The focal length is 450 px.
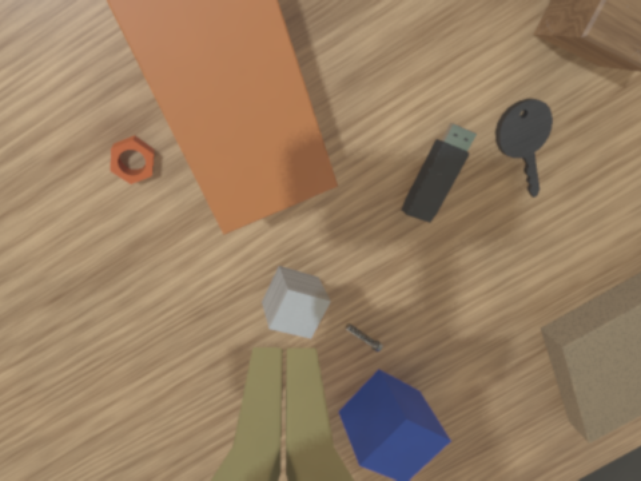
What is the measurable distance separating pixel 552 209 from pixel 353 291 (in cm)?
11.8

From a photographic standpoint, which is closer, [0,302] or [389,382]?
[0,302]

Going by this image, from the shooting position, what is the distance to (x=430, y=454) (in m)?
0.263

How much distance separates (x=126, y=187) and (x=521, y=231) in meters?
0.206

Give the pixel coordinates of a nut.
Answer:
[126,171]

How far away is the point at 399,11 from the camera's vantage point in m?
0.188

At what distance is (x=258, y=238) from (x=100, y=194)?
0.238ft

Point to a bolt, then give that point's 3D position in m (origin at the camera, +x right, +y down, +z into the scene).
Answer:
(363, 337), at (0.024, 0.054, 0.255)

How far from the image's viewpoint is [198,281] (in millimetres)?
217

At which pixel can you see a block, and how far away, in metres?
[295,302], 0.210 metres

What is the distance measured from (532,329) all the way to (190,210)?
22.6cm

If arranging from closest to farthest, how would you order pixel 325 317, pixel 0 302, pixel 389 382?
pixel 0 302 → pixel 325 317 → pixel 389 382

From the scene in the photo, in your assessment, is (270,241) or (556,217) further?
(556,217)

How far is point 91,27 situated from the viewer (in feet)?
0.524

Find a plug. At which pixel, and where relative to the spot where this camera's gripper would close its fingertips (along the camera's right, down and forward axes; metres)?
[438, 173], offset (0.064, -0.063, 0.102)

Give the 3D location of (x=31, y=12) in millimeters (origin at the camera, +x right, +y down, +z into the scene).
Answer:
(-102, -80, 153)

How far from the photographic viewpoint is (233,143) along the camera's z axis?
0.132m

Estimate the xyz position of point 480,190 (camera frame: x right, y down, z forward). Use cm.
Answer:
(8.1, -2.6, 23.8)

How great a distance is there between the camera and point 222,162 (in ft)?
0.438

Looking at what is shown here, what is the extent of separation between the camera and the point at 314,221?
220 mm

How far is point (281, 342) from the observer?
248 mm

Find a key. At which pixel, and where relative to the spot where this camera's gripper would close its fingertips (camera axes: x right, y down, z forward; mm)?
[525,135], offset (108, -82, 111)
